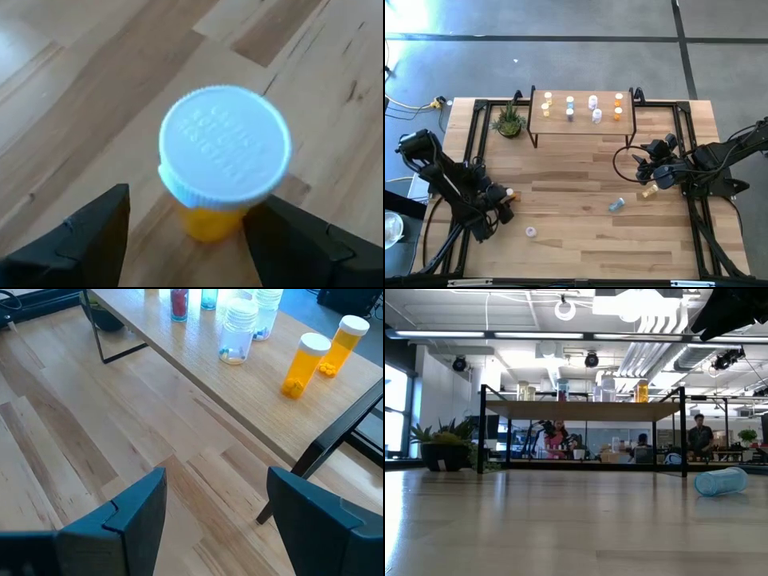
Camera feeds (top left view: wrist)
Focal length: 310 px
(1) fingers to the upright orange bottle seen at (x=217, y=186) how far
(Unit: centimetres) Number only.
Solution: 5.3
